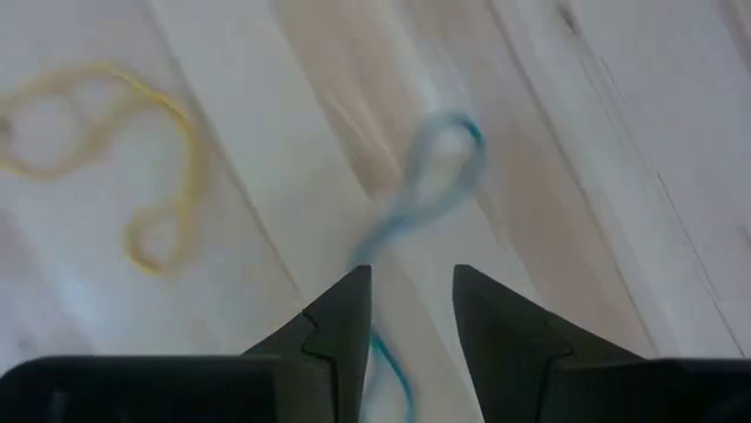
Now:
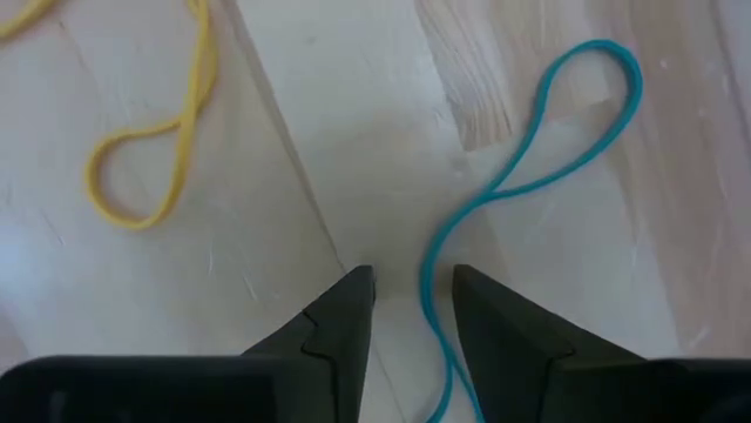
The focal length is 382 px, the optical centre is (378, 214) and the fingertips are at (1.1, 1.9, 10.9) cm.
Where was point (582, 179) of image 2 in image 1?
[458, 215]
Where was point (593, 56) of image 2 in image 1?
[450, 128]
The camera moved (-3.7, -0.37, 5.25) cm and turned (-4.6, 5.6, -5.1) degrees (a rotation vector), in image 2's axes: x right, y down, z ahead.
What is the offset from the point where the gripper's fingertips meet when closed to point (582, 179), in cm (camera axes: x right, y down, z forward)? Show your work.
Same point in image 1: (458, 215)
Lens distortion: small
Corrected for the turn = (458, 215) rotated by (4.6, -5.6, 5.1) degrees = (421, 190)
Parallax in x = 421 − 582 = -161 px
Pixels from centre = 421 − 378 = 43 px
Depth = (focal length × move right − pixels from centre × move ahead) ÷ parallax = (382 × (-3.7) − 43 × 5.25) ÷ (-161) = (-1413.4 − 225.75) ÷ (-161) = -1639.15 ÷ (-161) = 10.2 cm
Right of the camera = (x − centre x) × depth ÷ focal length = (582 − 378) × 10.2 ÷ 382 = 5.4 cm
Down from the camera = (y − centre y) × depth ÷ focal length = (179 − 214) × 10.2 ÷ 382 = -0.9 cm
Offset = (right, down, depth) − fingertips = (5.4, -0.9, 10.2) − (1.1, 1.9, 10.9) = (4.3, -2.8, -0.7) cm
Would the fingertips close on that exact spot? no
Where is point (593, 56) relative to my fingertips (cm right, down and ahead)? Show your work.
Same point in image 1: (450, 128)
Lens distortion: small
Corrected for the turn = (450, 128) rotated by (4.6, -5.6, 5.1) degrees = (422, 102)
Parallax in x = 422 − 593 = -171 px
Pixels from centre = 422 − 378 = 44 px
Depth = (focal length × move right − pixels from centre × move ahead) ÷ parallax = (382 × (-3.7) − 44 × 5.25) ÷ (-171) = (-1413.4 − 231) ÷ (-171) = -1644.4 ÷ (-171) = 9.6 cm
Right of the camera = (x − centre x) × depth ÷ focal length = (593 − 378) × 9.6 ÷ 382 = 5.4 cm
Down from the camera = (y − centre y) × depth ÷ focal length = (56 − 214) × 9.6 ÷ 382 = -4.0 cm
Offset = (right, down, depth) − fingertips = (5.4, -4.0, 9.6) − (1.1, 1.9, 10.9) = (4.3, -5.9, -1.3) cm
Would the fingertips close on that exact spot? no
